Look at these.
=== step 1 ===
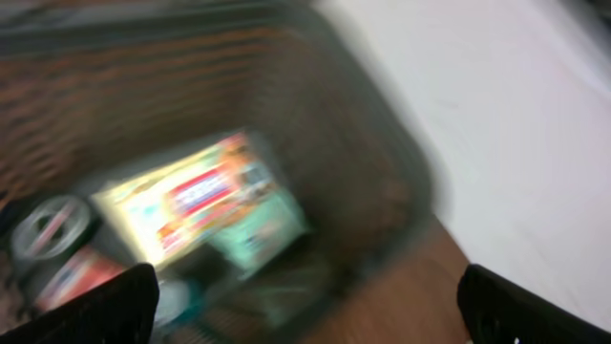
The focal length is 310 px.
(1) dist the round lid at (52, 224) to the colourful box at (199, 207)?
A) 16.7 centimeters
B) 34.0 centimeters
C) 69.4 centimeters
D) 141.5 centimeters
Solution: A)
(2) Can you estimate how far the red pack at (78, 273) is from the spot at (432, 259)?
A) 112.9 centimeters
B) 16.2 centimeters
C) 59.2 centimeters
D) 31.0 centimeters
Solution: C)
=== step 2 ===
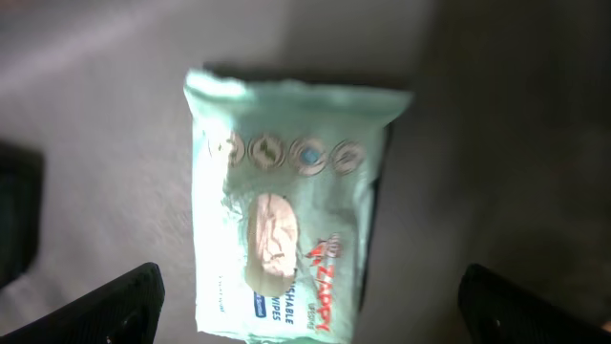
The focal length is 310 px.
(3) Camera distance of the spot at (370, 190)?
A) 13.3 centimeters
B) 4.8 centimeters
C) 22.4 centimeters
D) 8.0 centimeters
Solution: A)
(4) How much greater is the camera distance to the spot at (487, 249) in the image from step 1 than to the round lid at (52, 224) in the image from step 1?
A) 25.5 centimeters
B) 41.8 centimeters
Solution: A)
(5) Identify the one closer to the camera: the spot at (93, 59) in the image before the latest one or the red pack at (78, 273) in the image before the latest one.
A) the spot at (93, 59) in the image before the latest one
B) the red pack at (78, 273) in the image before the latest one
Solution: A)
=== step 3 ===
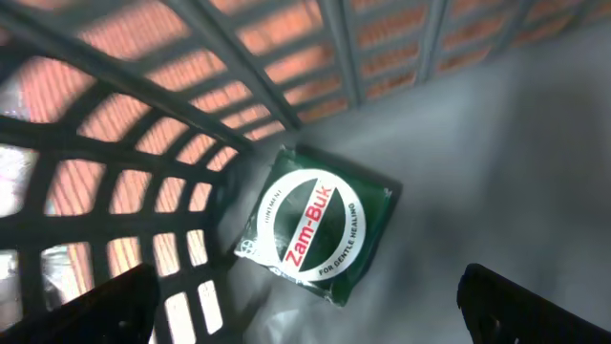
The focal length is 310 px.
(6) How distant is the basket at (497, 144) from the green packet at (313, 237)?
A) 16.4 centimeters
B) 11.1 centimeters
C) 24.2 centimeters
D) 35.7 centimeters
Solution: B)
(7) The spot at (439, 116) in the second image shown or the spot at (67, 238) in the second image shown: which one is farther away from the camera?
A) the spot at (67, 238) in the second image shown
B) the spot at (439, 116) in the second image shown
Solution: A)
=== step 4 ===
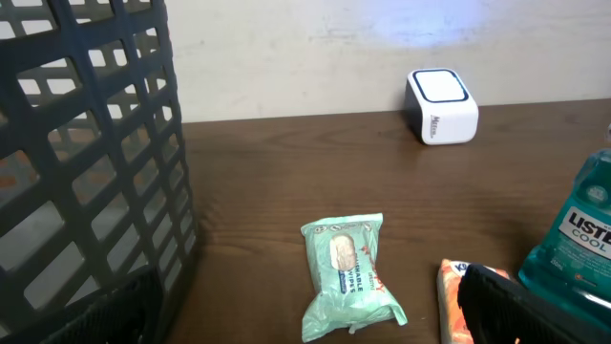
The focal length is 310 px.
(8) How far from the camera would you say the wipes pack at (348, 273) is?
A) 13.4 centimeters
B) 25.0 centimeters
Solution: B)
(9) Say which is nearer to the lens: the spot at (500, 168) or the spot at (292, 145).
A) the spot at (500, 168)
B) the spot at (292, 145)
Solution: A)
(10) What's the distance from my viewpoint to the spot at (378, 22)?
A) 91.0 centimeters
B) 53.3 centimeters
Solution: B)
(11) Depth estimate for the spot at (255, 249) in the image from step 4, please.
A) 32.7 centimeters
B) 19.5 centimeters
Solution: A)
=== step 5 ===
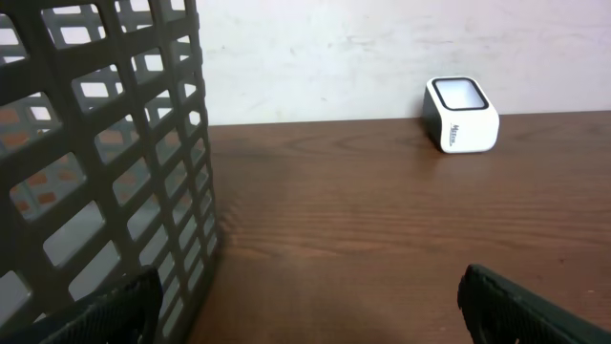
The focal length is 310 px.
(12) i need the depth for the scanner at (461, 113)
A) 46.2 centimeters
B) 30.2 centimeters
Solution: A)
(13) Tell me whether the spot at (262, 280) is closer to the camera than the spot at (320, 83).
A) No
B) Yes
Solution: B)
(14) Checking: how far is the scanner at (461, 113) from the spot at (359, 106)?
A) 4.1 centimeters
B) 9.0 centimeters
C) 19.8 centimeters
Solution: C)
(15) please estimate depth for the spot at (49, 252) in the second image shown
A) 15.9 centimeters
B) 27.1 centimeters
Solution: A)
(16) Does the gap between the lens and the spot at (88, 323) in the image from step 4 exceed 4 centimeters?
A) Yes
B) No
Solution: A)
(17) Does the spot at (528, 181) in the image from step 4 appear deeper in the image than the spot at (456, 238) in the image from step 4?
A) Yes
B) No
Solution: A)
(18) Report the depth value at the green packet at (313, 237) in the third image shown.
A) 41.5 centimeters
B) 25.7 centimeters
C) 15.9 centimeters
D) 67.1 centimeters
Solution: C)
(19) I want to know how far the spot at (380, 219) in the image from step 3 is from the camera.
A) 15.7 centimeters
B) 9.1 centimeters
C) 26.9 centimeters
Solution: A)
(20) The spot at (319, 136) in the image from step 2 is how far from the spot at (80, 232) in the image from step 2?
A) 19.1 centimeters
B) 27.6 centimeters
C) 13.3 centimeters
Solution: C)
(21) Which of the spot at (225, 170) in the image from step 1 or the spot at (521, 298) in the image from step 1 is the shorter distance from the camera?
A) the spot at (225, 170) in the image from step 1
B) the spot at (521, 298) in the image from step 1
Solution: B)
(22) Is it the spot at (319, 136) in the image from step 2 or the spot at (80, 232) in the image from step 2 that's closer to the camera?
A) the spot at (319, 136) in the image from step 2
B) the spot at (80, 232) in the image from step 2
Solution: A)
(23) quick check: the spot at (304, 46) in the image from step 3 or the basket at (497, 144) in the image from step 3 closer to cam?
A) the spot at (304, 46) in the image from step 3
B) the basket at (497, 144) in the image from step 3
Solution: A)
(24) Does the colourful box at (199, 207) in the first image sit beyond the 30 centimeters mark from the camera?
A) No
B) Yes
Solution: B)
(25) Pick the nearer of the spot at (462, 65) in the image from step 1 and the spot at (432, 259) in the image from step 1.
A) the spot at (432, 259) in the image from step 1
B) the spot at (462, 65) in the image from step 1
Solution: B)
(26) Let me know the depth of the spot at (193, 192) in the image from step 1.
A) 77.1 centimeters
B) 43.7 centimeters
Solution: B)
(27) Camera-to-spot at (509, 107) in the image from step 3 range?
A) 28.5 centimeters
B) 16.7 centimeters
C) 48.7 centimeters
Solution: B)
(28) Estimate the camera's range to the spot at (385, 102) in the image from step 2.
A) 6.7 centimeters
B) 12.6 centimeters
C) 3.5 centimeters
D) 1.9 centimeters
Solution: B)
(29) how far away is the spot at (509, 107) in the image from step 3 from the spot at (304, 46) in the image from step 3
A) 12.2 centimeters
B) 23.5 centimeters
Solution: A)
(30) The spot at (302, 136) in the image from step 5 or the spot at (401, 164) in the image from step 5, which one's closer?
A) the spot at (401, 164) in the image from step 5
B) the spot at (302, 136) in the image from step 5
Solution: A)
